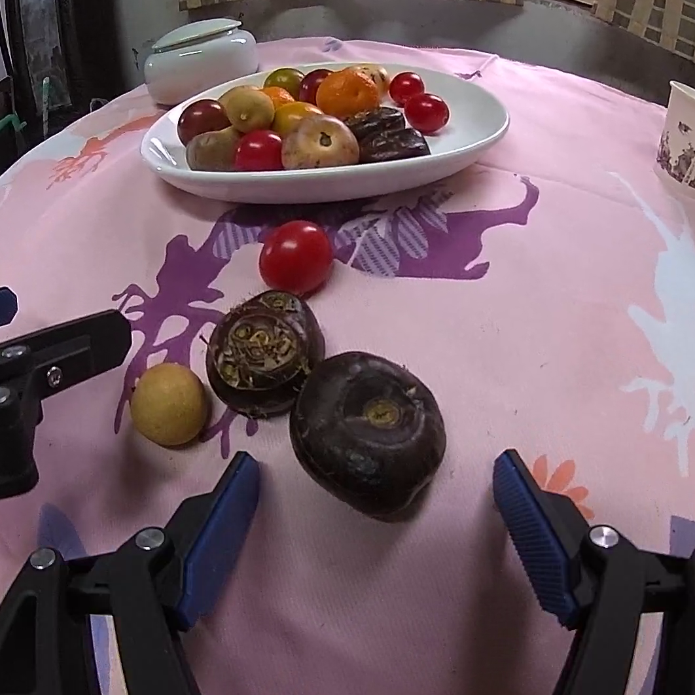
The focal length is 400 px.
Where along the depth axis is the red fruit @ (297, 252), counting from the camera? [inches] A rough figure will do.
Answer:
It's roughly 6 inches from the lens.
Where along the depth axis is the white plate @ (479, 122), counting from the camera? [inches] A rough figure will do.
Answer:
It's roughly 10 inches from the lens.
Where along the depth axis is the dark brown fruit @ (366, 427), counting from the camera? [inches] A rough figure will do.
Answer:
It's roughly 4 inches from the lens.
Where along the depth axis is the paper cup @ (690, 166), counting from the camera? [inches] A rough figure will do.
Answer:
It's roughly 9 inches from the lens.
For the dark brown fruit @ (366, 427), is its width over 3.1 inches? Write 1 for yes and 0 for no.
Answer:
0
